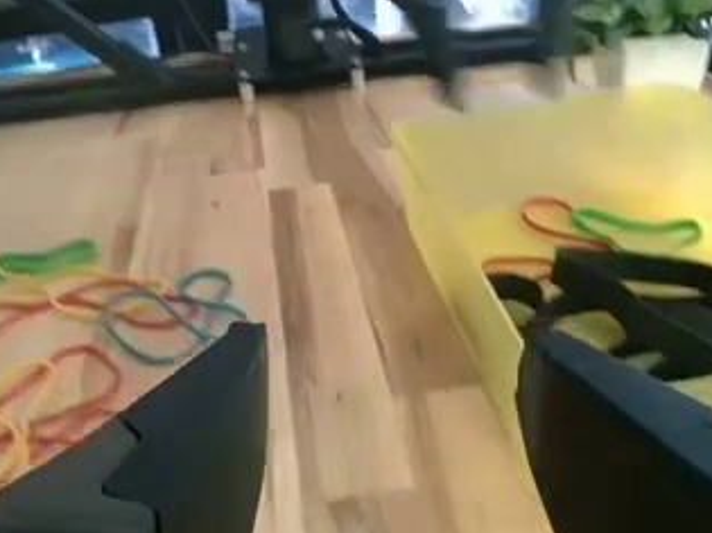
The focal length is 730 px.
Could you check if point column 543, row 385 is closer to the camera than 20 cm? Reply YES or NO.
YES
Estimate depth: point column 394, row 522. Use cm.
26.6 cm
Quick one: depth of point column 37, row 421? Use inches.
12.7 in
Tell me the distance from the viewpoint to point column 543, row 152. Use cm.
44.9 cm
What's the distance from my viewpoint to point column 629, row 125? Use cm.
44.9 cm
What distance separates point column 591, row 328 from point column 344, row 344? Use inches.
4.6 in
